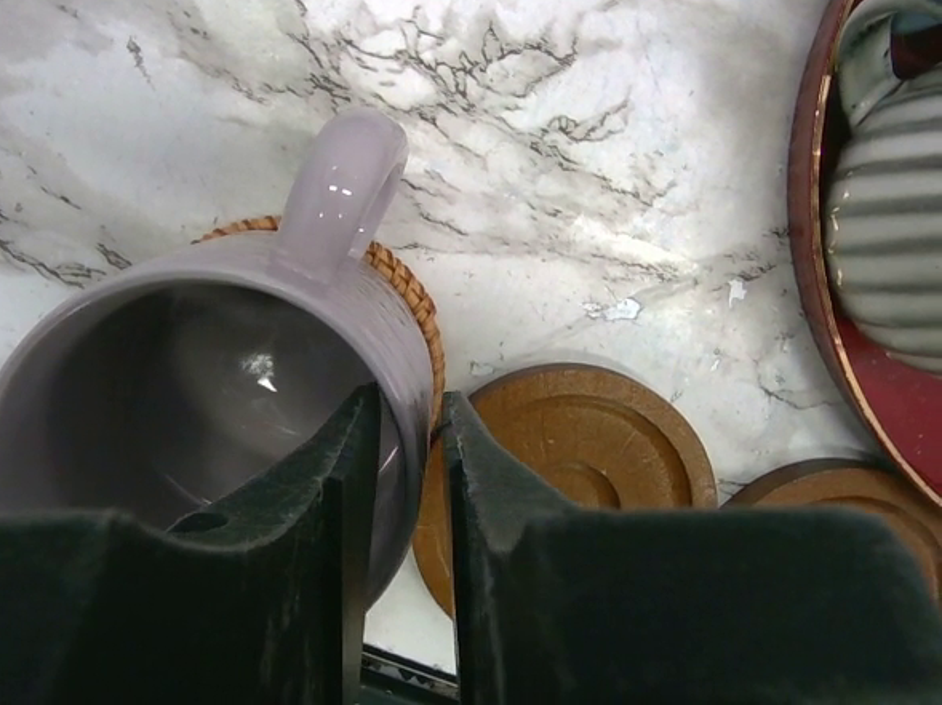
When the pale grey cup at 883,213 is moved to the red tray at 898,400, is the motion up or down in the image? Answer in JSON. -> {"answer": "down"}
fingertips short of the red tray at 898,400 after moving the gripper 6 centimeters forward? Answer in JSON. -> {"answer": false}
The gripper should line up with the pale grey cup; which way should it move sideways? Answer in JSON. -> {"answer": "right"}
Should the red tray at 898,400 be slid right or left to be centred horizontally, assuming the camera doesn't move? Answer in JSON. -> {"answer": "left"}
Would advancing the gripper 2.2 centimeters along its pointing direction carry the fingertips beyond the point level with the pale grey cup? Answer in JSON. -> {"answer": false}
